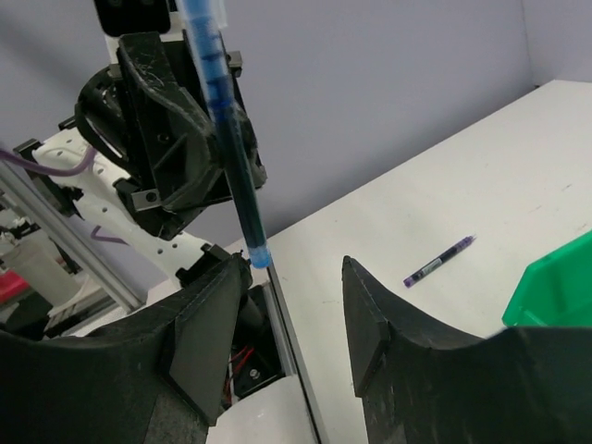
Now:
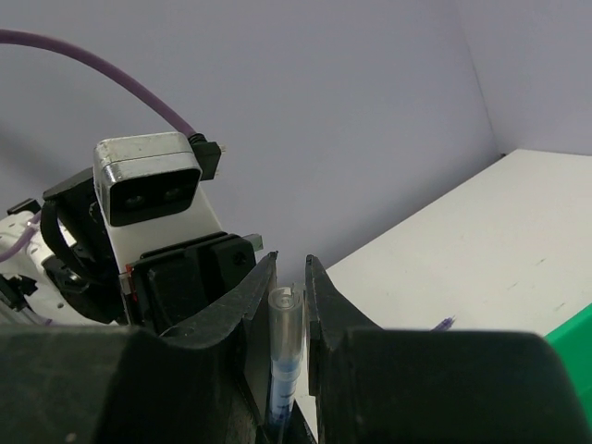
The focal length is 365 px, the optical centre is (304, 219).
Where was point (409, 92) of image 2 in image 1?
[445, 12]
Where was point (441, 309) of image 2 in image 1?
[462, 229]
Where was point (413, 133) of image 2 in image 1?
[444, 59]
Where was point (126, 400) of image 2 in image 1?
on the gripper
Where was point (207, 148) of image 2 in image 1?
moved
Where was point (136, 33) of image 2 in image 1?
out of view
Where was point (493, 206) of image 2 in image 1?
[521, 136]
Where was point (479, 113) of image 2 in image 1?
[516, 40]
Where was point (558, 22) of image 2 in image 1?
out of view
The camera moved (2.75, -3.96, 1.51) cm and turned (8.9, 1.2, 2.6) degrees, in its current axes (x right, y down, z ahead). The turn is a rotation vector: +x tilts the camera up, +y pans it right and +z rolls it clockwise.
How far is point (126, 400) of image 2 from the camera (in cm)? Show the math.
Same point in image 1: it moves with the camera, so can't triangulate
Depth by eye ≈ 3.3 cm
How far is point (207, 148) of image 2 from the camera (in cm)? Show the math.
Same point in image 1: it moved, so can't triangulate
Depth by eye ≈ 18.2 cm
